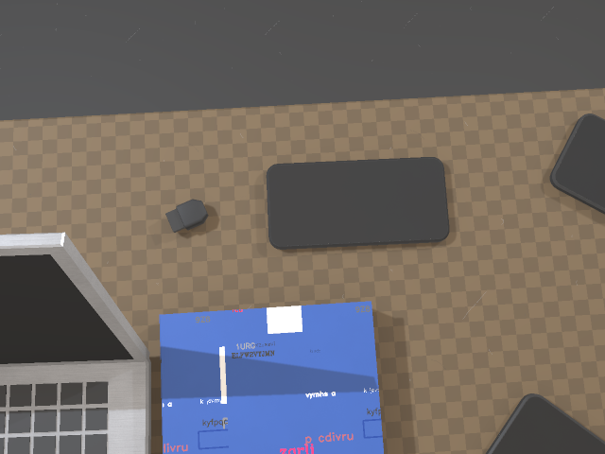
the phone located at (356,202) further than 30 cm from cam
True or false?
true
how much further is the surface at (285,244) than the surface at (50,274) from the cam
16.6 cm
What's the range from the camera to the plug located at (187,216)?
51.4 cm
Am I right that the surface at (388,29) is closer to the camera than the surface at (415,351), or not? True or false?
false
Depth of the surface at (373,188) from the viewer?
52.4 cm
